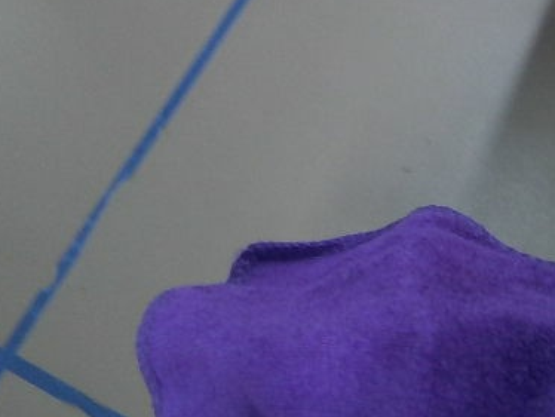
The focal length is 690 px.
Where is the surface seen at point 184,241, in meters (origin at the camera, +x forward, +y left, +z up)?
(0.446, 0.059, -0.021)

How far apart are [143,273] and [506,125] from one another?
256 mm

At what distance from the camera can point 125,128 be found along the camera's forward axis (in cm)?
48.4

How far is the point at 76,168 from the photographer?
47.7 cm

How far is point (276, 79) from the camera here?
1.586 ft

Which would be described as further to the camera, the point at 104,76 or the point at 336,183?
the point at 104,76

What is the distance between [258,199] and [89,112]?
142 millimetres

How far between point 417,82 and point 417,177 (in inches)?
2.85

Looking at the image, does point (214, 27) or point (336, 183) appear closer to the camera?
point (336, 183)

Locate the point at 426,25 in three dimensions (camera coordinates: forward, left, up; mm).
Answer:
(484, -107, 132)

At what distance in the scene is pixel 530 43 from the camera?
1.534 feet

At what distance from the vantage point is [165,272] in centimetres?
44.0

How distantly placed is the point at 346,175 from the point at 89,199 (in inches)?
6.74

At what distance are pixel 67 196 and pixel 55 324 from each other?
8.6 cm

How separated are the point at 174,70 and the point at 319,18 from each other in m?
0.11

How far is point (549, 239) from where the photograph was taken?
41.4 cm

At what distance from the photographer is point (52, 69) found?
0.51 m

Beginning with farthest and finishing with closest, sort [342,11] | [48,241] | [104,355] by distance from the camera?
[342,11] → [48,241] → [104,355]

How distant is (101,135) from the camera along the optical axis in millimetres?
484

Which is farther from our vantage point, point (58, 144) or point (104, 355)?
point (58, 144)

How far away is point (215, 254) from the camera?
0.44m

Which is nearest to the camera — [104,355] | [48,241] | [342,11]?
[104,355]

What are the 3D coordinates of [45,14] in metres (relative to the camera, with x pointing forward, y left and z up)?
(0.532, 0.177, 0.149)
